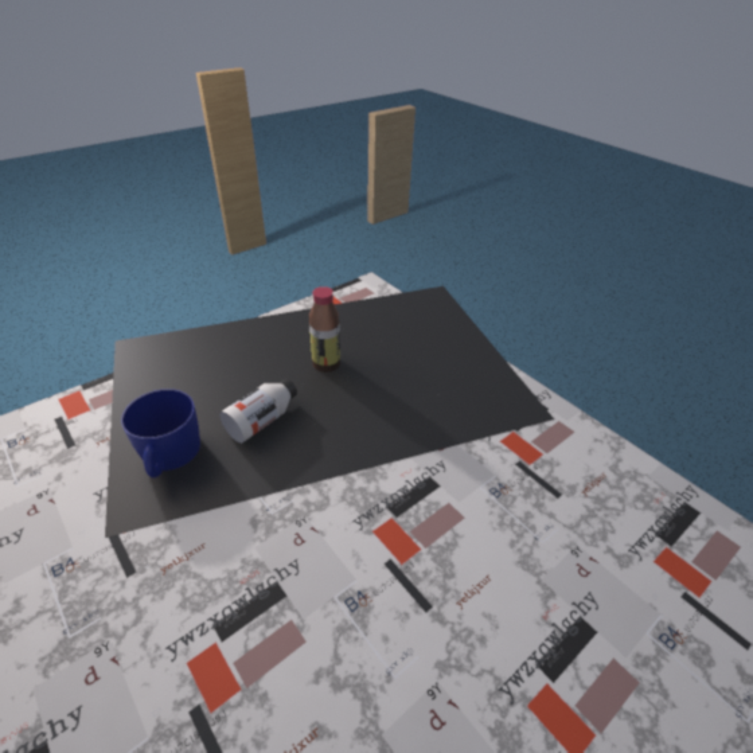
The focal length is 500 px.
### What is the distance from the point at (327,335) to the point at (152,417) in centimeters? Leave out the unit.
27.4

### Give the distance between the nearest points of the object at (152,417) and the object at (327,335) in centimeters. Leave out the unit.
20.7

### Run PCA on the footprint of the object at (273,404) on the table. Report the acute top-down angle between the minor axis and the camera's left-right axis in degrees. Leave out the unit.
39

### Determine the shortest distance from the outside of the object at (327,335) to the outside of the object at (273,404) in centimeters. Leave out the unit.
7.4

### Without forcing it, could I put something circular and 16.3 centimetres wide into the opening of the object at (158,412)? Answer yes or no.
No.

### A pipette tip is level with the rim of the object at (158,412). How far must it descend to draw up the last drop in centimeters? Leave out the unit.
6.9

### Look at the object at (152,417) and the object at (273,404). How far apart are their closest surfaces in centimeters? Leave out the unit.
3.0

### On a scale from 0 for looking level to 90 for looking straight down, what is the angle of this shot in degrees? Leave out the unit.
42

